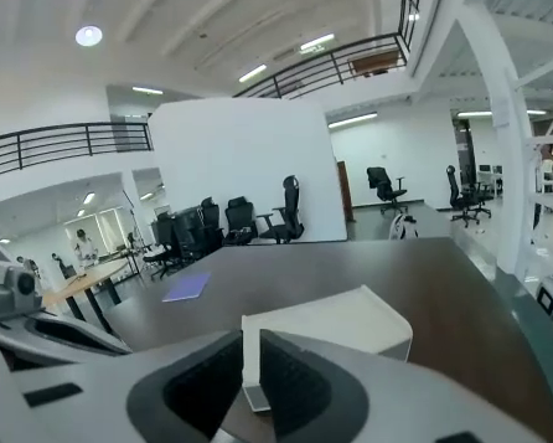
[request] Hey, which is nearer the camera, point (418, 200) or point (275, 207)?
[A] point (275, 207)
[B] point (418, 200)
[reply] A
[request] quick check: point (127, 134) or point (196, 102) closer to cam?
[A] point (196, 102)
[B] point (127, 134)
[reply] A
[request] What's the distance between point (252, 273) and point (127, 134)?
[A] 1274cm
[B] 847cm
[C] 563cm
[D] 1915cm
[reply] C
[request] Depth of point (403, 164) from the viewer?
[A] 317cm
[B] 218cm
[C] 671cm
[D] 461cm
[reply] D
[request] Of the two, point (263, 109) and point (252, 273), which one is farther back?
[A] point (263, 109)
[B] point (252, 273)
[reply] A
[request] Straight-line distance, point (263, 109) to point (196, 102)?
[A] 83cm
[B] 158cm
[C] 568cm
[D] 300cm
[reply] B
